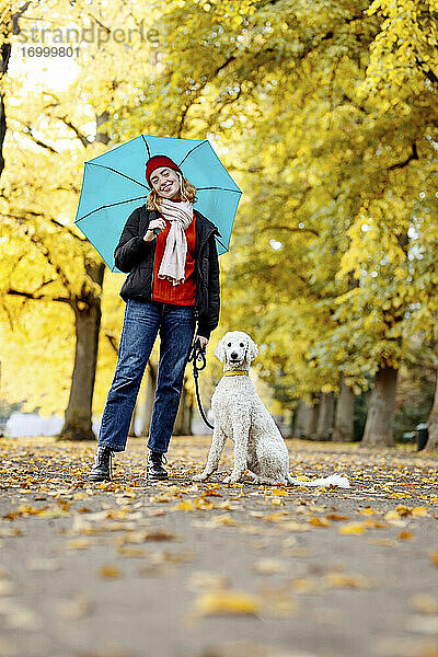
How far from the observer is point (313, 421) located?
98.7 ft

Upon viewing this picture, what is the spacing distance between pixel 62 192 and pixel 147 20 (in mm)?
4567

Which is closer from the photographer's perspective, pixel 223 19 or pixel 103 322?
pixel 223 19

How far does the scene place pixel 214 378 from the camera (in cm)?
3322

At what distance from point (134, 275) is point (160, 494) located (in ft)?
5.93

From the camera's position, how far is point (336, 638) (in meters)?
1.79

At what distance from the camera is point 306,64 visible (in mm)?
10359

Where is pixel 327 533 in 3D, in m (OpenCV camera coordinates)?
(0.52, 0.99, 3.28)

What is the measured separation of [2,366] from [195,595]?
2121 centimetres

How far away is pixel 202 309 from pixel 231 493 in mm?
1561

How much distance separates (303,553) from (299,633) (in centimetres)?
99

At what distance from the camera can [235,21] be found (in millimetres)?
9070

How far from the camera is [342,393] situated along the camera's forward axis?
2452 cm

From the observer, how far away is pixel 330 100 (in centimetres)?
1102

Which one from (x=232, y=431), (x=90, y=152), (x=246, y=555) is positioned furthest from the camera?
(x=90, y=152)

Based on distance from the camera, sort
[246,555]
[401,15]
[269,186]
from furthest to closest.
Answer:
[269,186]
[401,15]
[246,555]

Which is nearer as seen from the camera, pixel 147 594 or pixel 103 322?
pixel 147 594

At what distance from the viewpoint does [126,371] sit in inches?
212

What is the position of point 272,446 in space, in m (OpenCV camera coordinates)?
(0.42, 0.94, 5.46)

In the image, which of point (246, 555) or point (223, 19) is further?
point (223, 19)

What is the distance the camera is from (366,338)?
53.8 feet

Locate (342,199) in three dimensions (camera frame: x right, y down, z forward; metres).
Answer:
(2.04, -2.13, 11.29)

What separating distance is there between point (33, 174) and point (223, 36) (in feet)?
20.0
